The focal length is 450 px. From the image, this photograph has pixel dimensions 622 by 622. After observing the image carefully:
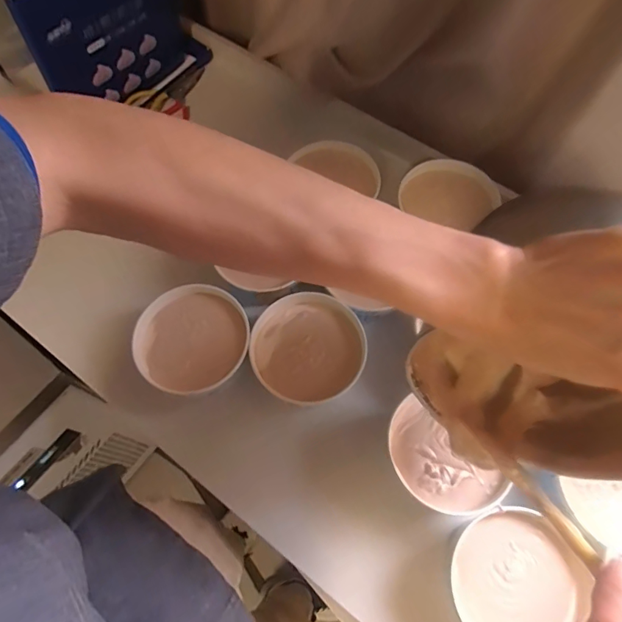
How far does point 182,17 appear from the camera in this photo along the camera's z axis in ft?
2.85

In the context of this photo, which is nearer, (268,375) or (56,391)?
(268,375)

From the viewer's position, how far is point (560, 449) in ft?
1.43

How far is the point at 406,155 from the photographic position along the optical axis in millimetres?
845

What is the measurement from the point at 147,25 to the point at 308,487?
81.7 centimetres

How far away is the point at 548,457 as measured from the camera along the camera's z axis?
43.5cm

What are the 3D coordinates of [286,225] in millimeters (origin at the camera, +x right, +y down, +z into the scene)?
(-13, -45, 234)

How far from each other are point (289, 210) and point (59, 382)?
0.62 m

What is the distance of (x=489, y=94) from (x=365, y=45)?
0.23 metres

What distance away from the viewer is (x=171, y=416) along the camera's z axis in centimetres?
64.4

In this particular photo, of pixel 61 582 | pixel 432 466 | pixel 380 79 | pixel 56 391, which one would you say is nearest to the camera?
pixel 61 582

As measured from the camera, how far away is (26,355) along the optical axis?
0.66m

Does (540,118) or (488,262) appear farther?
(540,118)

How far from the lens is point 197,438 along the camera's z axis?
2.109ft

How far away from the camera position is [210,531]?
59.5 cm

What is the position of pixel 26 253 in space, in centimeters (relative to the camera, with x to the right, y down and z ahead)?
(-13.1, -2.7, 20.7)

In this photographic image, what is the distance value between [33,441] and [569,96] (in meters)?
0.98

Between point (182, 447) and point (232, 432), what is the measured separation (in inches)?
2.95

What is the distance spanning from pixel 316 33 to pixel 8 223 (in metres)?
0.78

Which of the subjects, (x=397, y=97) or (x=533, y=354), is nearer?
(x=533, y=354)

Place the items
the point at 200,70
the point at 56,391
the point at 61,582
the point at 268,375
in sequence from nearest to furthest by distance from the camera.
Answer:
the point at 61,582 < the point at 268,375 < the point at 56,391 < the point at 200,70

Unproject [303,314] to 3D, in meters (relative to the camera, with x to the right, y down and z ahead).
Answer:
(-0.011, 0.006, 0.648)

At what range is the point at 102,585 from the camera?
0.35 meters
